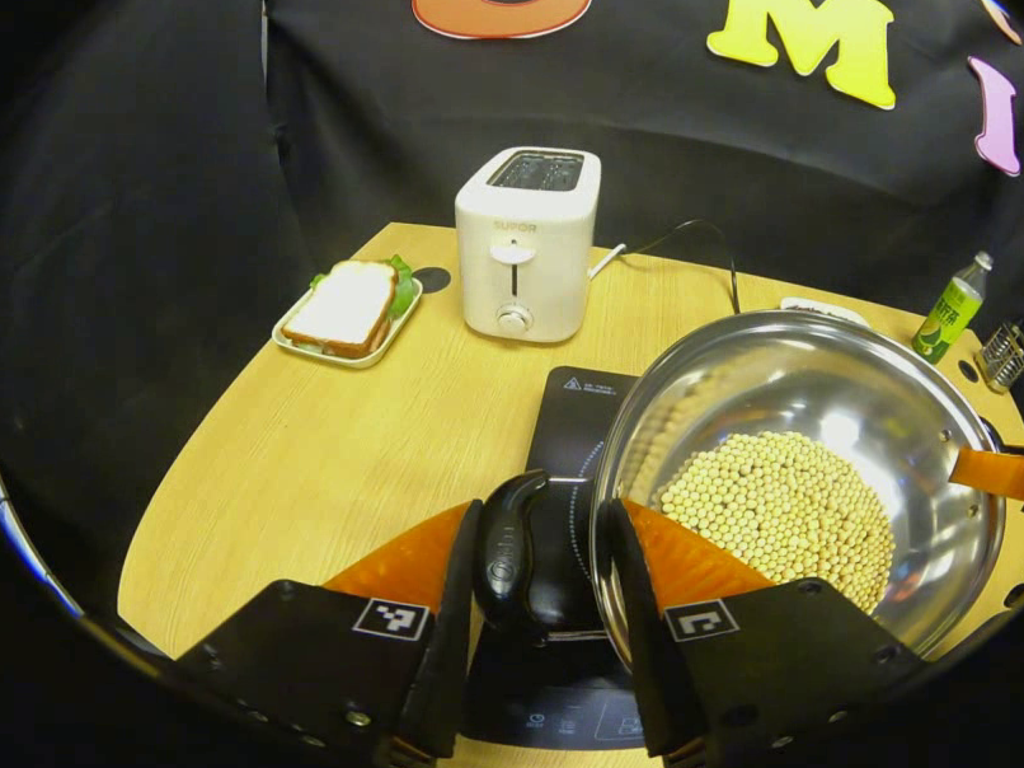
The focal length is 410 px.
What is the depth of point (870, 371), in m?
0.204
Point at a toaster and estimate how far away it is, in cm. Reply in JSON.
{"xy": [526, 204], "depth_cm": 30.0}
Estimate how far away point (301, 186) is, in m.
0.553
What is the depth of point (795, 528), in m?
0.169
